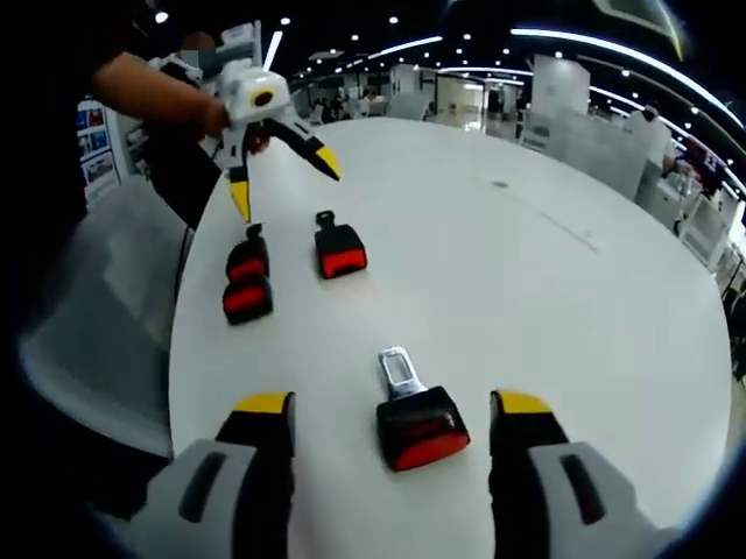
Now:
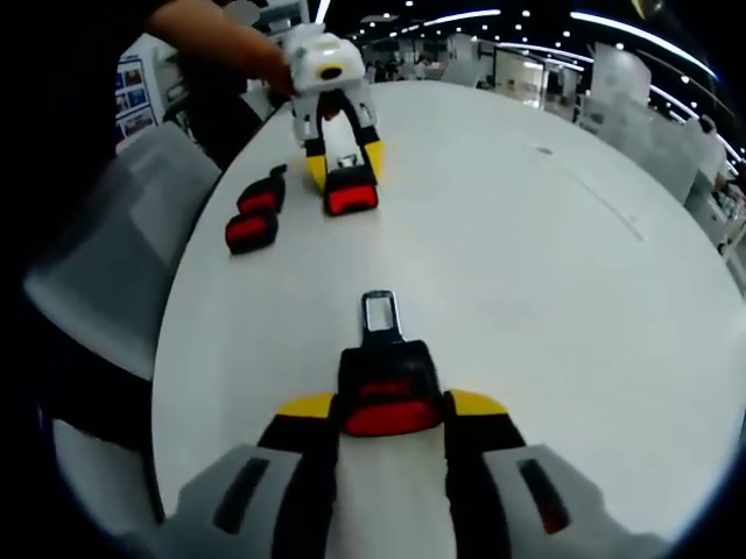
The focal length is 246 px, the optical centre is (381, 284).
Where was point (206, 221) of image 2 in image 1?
[190, 288]
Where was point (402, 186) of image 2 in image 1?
[381, 242]
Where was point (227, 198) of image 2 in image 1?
[206, 262]
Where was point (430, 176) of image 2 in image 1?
[404, 228]
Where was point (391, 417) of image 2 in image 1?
[435, 446]
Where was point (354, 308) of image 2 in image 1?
[372, 366]
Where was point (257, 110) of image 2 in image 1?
[213, 159]
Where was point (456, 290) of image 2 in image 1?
[451, 334]
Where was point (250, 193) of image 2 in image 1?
[236, 260]
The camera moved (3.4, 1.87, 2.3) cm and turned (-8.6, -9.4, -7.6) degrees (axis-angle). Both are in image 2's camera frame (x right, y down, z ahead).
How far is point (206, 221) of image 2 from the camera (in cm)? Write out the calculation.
Same point in image 1: (190, 288)
Lens distortion: too large to triangulate
Estimated depth ~ 27.8 cm
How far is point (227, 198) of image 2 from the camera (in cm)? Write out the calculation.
Same point in image 1: (206, 262)
Lens distortion: too large to triangulate
Estimated depth ~ 31.1 cm
